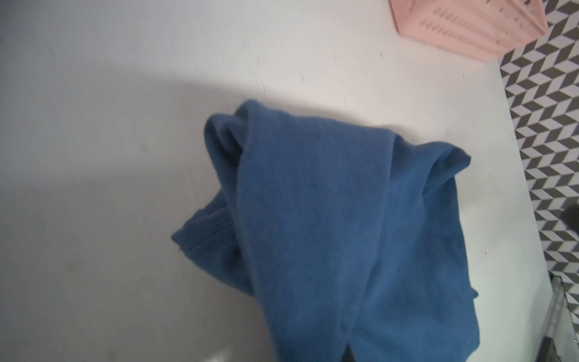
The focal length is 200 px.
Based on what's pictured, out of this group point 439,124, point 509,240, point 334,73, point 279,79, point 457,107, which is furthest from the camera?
point 509,240

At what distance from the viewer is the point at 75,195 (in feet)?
0.284

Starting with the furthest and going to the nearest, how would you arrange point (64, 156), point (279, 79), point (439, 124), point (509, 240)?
1. point (509, 240)
2. point (439, 124)
3. point (279, 79)
4. point (64, 156)

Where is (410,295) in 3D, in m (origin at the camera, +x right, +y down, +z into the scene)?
(0.074, 0.066, 0.138)

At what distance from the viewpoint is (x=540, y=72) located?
1.533 feet

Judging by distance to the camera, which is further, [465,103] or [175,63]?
[465,103]

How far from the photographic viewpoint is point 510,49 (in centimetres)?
36.2

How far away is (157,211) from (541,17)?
2.041 ft

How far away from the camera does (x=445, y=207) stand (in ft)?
0.644

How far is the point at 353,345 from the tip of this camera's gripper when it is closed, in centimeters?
4.9

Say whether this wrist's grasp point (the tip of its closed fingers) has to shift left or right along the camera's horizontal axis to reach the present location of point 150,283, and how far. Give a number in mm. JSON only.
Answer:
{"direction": "left", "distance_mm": 73}

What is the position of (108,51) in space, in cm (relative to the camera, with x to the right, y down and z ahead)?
(-9.5, -6.4, 9.9)

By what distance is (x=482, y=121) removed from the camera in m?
0.368

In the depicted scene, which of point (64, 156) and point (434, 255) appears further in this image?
point (434, 255)

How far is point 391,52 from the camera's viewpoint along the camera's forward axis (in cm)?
23.8

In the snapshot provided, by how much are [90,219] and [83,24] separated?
86 millimetres

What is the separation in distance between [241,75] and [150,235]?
0.339ft

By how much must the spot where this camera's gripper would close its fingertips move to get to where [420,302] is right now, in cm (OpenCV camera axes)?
(8.2, 2.3, 4.6)

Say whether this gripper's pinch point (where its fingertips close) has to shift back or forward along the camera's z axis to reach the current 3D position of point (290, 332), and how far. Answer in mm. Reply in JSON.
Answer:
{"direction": "back", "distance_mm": 18}

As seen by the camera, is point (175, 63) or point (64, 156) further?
point (175, 63)

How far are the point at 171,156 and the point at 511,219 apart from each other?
1.787ft

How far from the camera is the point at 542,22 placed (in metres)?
0.353

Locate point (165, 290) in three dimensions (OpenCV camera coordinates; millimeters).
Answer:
(-67, 46, 99)

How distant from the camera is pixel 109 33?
100mm

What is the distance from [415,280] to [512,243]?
37.8 cm

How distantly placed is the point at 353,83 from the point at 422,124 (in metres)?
0.117

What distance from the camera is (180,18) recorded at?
0.388 ft
